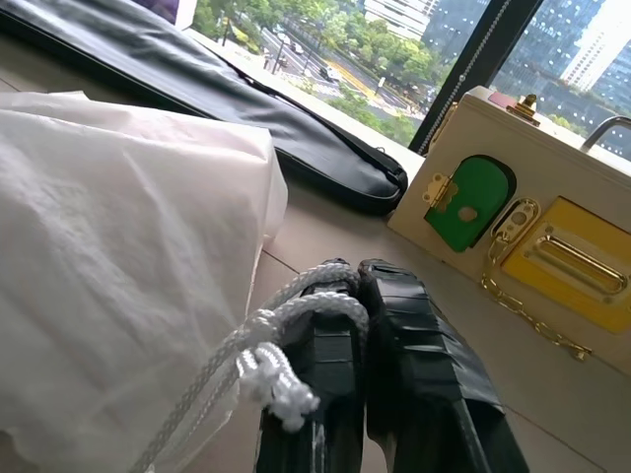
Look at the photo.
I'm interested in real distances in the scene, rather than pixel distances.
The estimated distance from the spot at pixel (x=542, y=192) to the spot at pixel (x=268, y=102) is 290 mm.
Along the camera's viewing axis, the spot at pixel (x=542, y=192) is 298 mm out.
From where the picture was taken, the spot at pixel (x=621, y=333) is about 309 mm away.
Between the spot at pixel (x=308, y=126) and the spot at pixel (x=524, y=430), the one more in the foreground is the spot at pixel (x=524, y=430).
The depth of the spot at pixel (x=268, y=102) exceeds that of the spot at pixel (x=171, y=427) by 350 mm.
